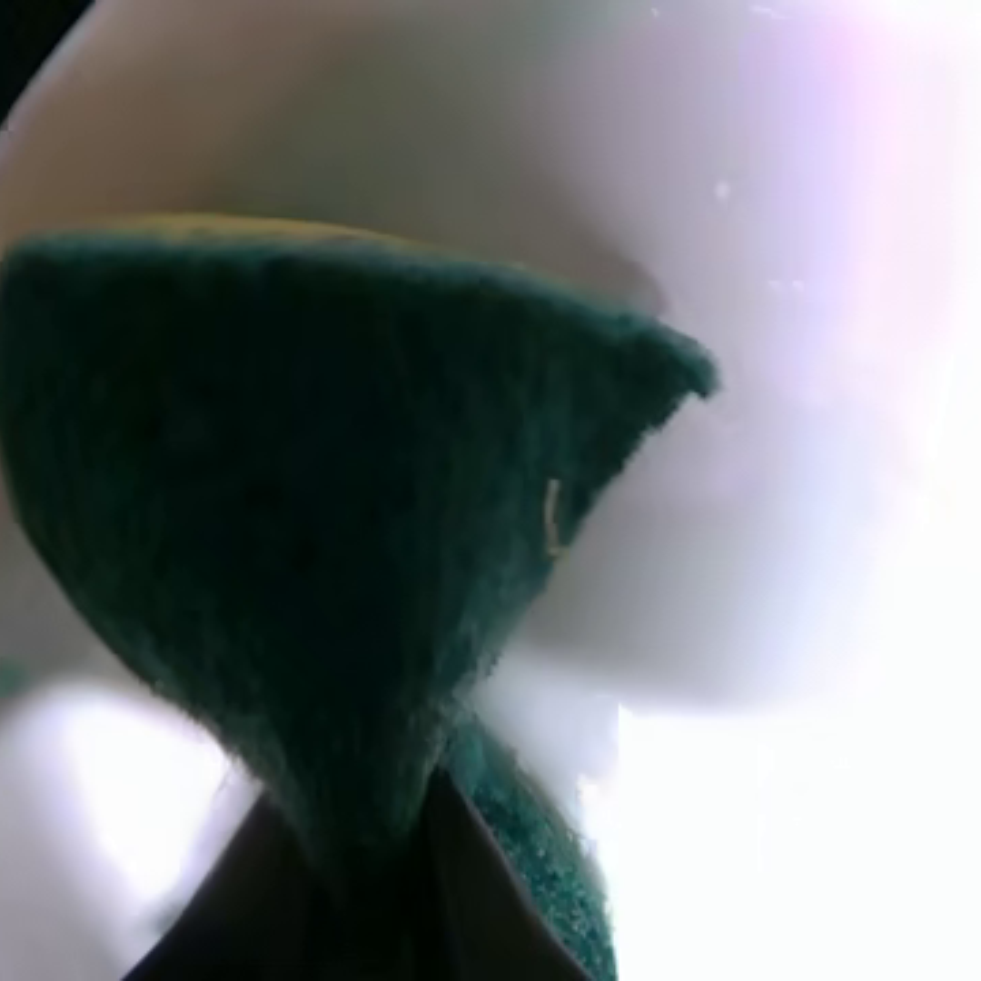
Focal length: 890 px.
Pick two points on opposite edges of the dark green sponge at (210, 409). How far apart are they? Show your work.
True size ≈ 6.4 cm
Edges: (0, 268), (515, 615)
Size in pixels = √((515 - 0)² + (615 - 268)²) = 621 px
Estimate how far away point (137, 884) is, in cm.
11.4
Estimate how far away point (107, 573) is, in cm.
8.8
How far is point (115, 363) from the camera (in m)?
0.08
